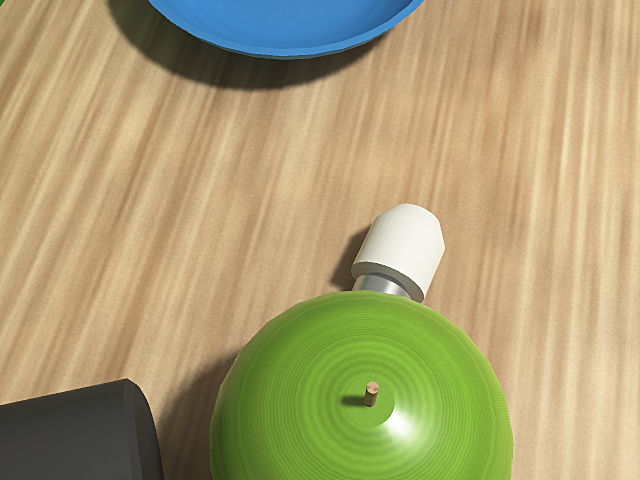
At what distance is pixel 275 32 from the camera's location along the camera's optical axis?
304mm

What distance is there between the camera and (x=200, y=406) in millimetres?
243

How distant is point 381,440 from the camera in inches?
6.73

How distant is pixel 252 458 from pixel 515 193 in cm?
14.4

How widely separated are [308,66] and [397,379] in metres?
0.158

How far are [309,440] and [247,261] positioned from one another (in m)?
0.102

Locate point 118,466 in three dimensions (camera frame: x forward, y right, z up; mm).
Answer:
(192, -47, -53)

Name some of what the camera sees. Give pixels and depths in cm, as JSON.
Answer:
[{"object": "plug", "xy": [400, 253], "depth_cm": 24.0}]

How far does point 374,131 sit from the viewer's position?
28.9 centimetres

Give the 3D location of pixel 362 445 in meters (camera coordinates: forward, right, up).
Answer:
(0.171, 0.009, -0.043)

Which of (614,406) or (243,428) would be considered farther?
(614,406)

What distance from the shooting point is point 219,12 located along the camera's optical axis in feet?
1.006

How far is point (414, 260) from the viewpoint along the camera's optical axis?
9.48 inches

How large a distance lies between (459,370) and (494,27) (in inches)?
6.78

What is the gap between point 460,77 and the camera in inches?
11.82

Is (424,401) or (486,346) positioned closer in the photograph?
(424,401)

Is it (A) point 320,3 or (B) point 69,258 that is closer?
(B) point 69,258

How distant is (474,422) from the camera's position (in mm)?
179
